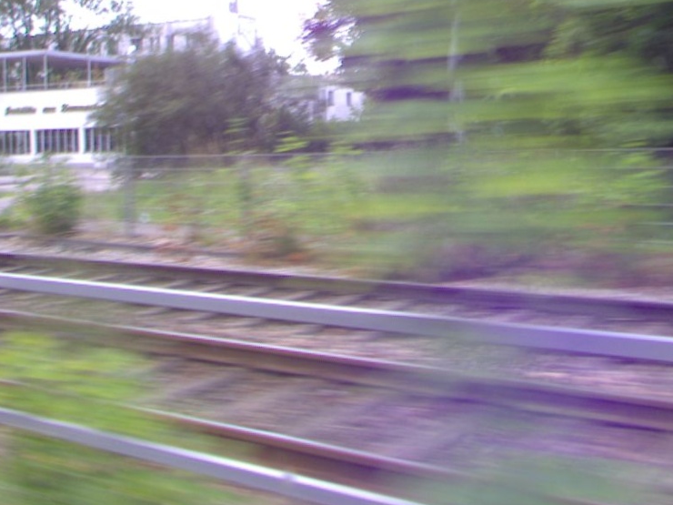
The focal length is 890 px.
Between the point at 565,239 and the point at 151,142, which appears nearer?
the point at 565,239

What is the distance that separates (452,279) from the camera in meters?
10.2

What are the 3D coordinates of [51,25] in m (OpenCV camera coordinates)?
(-21.88, -16.88, 69.92)

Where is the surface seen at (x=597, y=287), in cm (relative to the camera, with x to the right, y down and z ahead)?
(275, 35, 928)

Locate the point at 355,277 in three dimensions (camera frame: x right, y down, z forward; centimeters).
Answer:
(23, 28, 1071)

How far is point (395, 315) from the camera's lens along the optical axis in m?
8.66

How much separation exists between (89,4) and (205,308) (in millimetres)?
73951

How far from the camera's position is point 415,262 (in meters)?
10.3

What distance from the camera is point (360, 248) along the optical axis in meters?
10.8

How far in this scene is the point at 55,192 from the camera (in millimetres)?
15736

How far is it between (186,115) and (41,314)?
12845 mm

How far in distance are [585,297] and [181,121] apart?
1571 centimetres

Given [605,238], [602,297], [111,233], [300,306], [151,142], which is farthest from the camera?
[151,142]

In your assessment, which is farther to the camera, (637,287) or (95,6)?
(95,6)

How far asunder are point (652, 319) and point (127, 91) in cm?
1752

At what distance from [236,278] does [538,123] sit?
8.78 m

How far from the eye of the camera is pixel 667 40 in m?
14.7

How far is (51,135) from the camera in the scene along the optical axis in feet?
194

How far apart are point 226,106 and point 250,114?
7.67 feet

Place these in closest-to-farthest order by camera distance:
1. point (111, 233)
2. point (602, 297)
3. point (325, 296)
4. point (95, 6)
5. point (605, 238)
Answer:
point (605, 238) < point (602, 297) < point (325, 296) < point (111, 233) < point (95, 6)

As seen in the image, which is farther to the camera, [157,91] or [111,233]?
[157,91]

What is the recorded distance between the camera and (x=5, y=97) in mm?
60766

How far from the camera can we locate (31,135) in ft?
196
